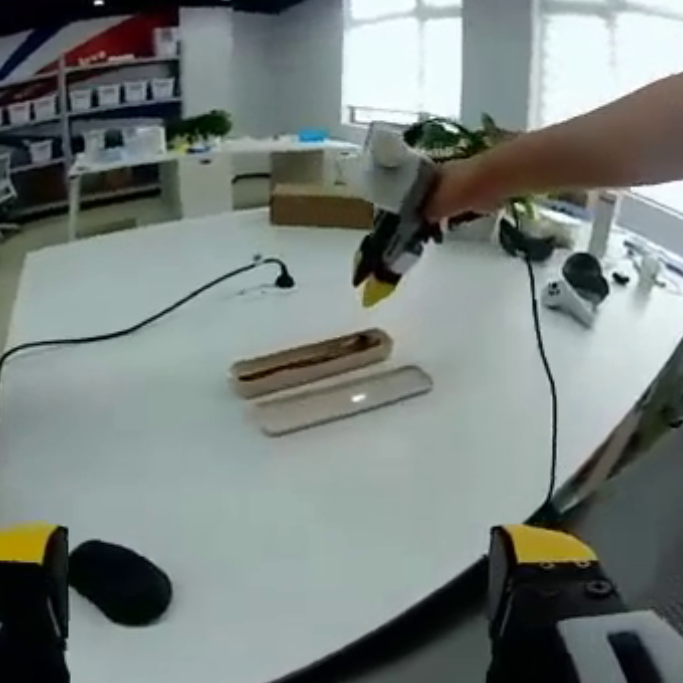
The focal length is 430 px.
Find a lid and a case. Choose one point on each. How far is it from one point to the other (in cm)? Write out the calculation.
Lid: at (340, 398), depth ~ 53.5 cm
Case: at (310, 362), depth ~ 57.5 cm
Gap in the image plane ~ 5.8 cm
Depth gap = 57.5 - 53.5 = 4.0 cm
Distance = sqrt(gap in the image plane**2 + depth gap**2) = sqrt(5.8**2 + 4.0**2) = 7.0 cm
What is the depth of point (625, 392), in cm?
53.4
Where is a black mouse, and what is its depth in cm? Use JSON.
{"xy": [125, 581], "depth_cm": 28.1}
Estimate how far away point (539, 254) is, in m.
1.01
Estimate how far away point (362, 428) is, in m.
0.49
